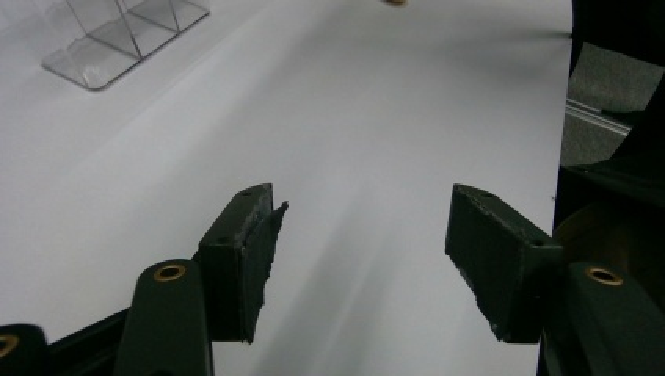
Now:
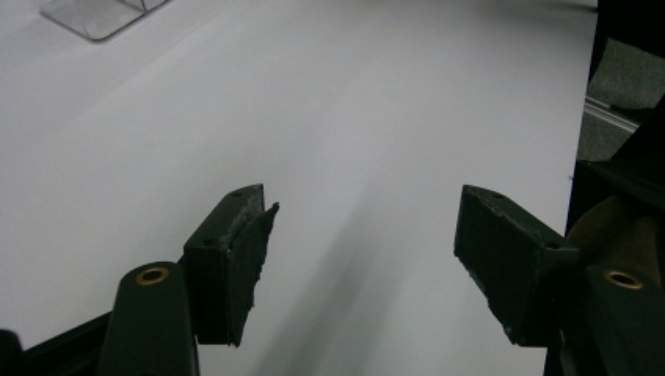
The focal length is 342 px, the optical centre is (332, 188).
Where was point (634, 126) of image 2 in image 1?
[626, 129]
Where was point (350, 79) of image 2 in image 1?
[337, 111]
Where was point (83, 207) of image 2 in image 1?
[86, 253]
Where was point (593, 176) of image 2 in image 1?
[582, 187]
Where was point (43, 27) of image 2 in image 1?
[44, 79]
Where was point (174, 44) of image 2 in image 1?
[168, 88]
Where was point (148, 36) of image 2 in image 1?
[143, 82]
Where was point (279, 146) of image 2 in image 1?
[271, 182]
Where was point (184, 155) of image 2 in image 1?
[180, 196]
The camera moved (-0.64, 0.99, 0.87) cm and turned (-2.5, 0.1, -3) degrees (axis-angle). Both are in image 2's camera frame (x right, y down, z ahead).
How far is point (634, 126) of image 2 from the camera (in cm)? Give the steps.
Match in image 1: (626, 129)
Lens distortion: small
With the camera's turn undone = (626, 129) rotated by (2.5, -0.1, 3) degrees = (630, 129)
Disparity in x = 630 − 634 = -4 px, too small to triangulate
Depth by eye ≈ 120.8 cm
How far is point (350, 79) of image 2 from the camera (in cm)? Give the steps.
Match in image 1: (337, 111)
Lens distortion: small
With the camera's turn undone = (337, 111) rotated by (2.5, -0.1, 3) degrees = (341, 96)
Disparity in y = 96 − 79 = 17 px
Pixels from centre = 96 − 188 = -92 px
Depth = (focal length × move down − pixels from centre × move ahead) / disparity = (342 × 0.99 − (-92) × 0.87) / 17 = (338.58 − (-80.04)) / 17 = 418.62 / 17 = 24.6 cm
